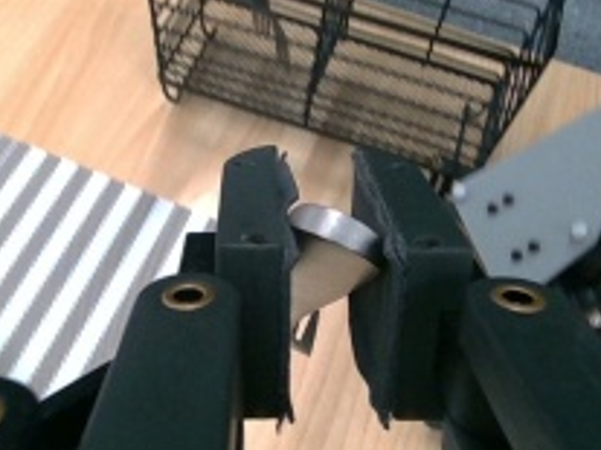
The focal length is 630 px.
Please tell me the depth of the utensil at pixel <251, 1> as seen from the camera. A rough figure will do. Tell me briefly.
Answer: The utensil at pixel <251, 1> sits about 37 cm away.
What depth does the camera see the spot at pixel <590, 375> at? A rough figure will do. Tell me briefly.
Answer: That's 6 cm.
If I'm looking through this camera, how far away is the spot at pixel <590, 204>? A rough figure will do. Tell me briefly.
Answer: Somewhere near 23 cm.
At what distance from the camera does the spot at pixel <320, 439> appear? A rough figure will do. Tell me briefly.
Answer: 32 cm.
Which has more distance from the camera: the spot at pixel <585, 396> or the spot at pixel <413, 132>? Tell me briefly.
Answer: The more distant is the spot at pixel <413, 132>.
Figure out whether the spot at pixel <555, 390> or the spot at pixel <524, 129> is nearer the camera. Tell me briefly.
Answer: Looks like the spot at pixel <555, 390>.
What's the 3D distance the spot at pixel <585, 396> to the utensil at pixel <251, 1>? A rough figure will do. Tell me briefly.
Answer: About 35 cm.
